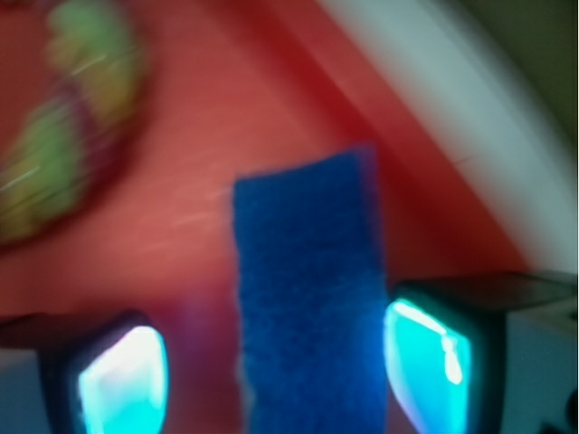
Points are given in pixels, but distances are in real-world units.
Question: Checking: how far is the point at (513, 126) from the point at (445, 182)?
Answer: It comes to 2.9cm.

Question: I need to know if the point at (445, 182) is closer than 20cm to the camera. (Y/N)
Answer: Y

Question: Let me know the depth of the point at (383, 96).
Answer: 7.7cm or so.

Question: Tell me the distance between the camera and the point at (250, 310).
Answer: 7.1cm or so.

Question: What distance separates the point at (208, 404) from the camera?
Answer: 7.4cm or so.

